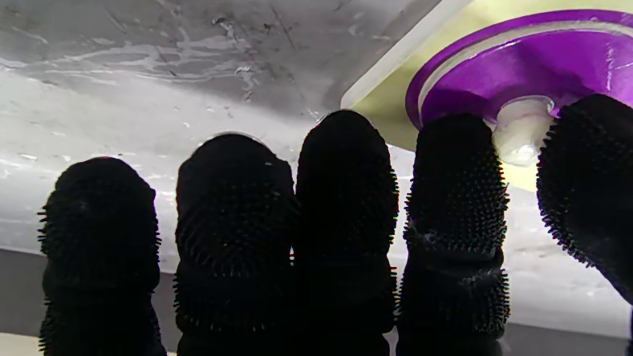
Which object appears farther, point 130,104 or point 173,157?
point 173,157

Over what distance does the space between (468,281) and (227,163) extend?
5.9 cm

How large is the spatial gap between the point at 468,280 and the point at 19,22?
4.25 inches

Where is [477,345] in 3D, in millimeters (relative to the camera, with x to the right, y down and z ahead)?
(37, 38, 98)

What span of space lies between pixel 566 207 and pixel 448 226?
22 mm

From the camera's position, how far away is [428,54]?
79mm

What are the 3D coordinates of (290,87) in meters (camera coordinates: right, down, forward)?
(-0.006, -0.021, 0.102)

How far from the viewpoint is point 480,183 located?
86 millimetres

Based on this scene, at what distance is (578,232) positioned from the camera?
7.1 cm

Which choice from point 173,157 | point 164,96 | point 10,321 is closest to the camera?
point 164,96

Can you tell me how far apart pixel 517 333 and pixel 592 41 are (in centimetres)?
54.8

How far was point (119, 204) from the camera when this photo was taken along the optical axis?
0.300ft

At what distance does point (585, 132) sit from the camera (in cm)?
7.1

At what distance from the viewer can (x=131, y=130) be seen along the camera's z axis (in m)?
0.130

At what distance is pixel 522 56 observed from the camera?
7.6cm

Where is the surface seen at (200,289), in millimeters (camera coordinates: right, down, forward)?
(-22, 21, 82)

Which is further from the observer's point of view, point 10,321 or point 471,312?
point 10,321

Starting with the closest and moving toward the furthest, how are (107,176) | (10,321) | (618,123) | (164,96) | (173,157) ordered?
(618,123) < (107,176) < (164,96) < (173,157) < (10,321)

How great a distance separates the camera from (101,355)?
9.2 cm

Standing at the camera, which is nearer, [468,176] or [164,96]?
[468,176]

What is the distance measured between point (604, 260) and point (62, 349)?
10.4 centimetres

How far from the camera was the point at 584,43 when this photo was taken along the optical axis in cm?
7.3

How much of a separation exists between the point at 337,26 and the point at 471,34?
0.024 metres
